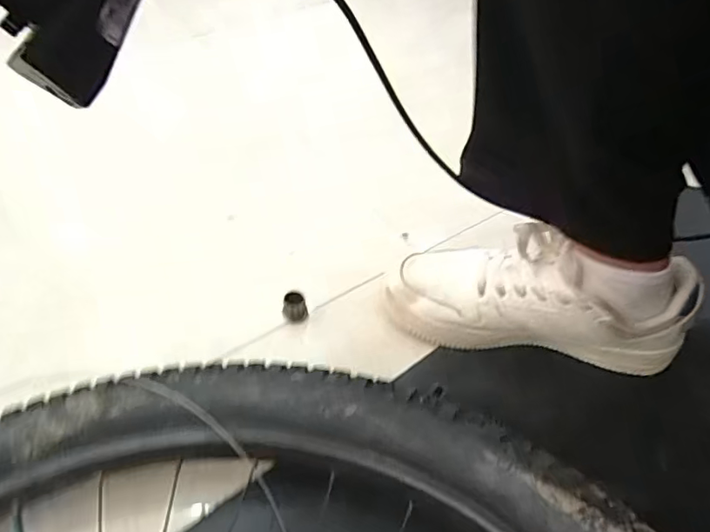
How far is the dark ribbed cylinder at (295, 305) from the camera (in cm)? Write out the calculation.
Endpoints: (295, 290), (295, 323)
Actual size ≈ 3.3 cm
Size in the image = 323 − 290 = 33 px
Focal length ≈ 550 px
Distance from the camera = focal length × actual size / size in the image = 550 × 3.3 / 33 = 55.0 cm
